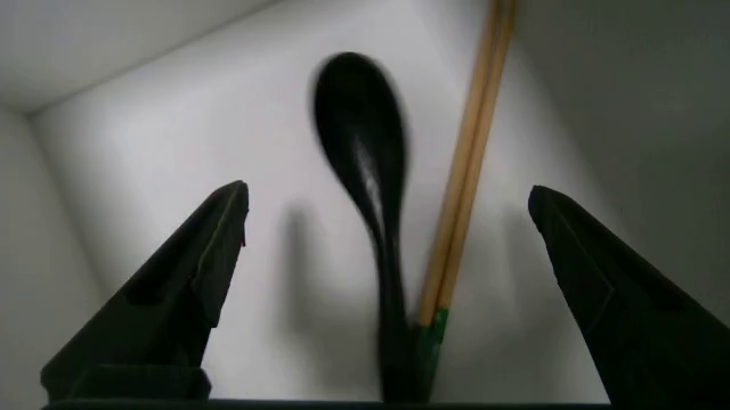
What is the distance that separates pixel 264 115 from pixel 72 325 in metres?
0.119

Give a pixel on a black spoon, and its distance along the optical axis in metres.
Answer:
(365, 125), 0.168 metres

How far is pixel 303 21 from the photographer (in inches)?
7.35

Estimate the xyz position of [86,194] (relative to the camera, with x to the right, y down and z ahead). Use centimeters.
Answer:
(-13.2, -0.4, 17.6)

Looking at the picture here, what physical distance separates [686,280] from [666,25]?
127mm

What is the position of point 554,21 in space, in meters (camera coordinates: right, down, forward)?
(0.099, -0.094, 0.189)

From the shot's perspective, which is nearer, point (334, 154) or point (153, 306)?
point (153, 306)

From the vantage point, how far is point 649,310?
75 millimetres

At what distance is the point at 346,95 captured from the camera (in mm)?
169

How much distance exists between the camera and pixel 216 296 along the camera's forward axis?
95 millimetres

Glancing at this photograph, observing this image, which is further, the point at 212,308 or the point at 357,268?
the point at 357,268

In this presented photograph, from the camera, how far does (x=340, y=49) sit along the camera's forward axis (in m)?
0.187

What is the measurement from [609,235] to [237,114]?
0.160 m

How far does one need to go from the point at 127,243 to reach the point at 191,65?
0.299ft

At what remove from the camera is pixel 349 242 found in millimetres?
176

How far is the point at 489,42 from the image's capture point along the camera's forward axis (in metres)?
0.188

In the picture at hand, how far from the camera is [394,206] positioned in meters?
0.174
